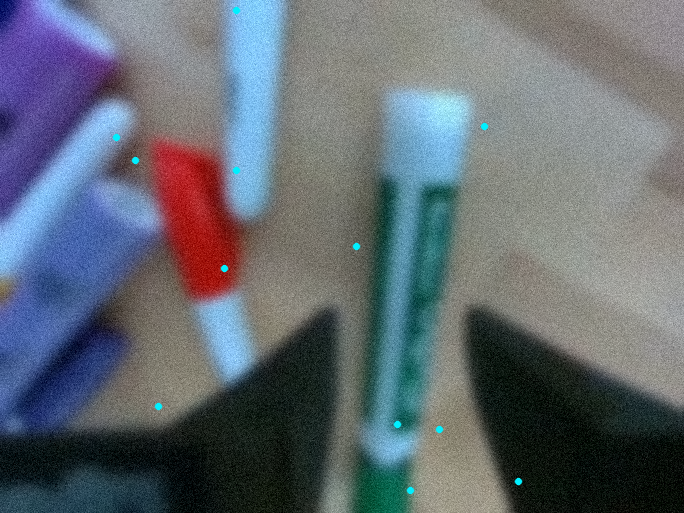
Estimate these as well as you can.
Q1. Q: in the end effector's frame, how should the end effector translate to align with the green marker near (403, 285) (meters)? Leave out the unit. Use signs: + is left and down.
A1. (+0.003, -0.016)

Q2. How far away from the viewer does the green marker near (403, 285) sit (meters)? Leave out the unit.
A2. 0.096

